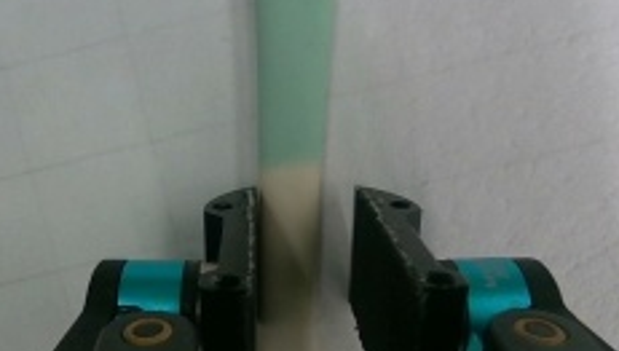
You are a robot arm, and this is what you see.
I need to know: is the utensil @ (296, 97) over 56 millimetres from the camera?
A) No
B) Yes
=> B) Yes
how far away is point (218, 95) from the utensil @ (296, 97)
(in millimeters)
=> 14 millimetres
Does point (17, 296) lie beyond 200 millimetres of the camera?
A) No
B) Yes
=> A) No
Tell me the distance between the camera and point (9, 226).
A) 54 millimetres
B) 106 millimetres
=> B) 106 millimetres
How far away does point (250, 154) sit from the point where this was shot?
A) 216 millimetres
B) 109 millimetres
=> B) 109 millimetres
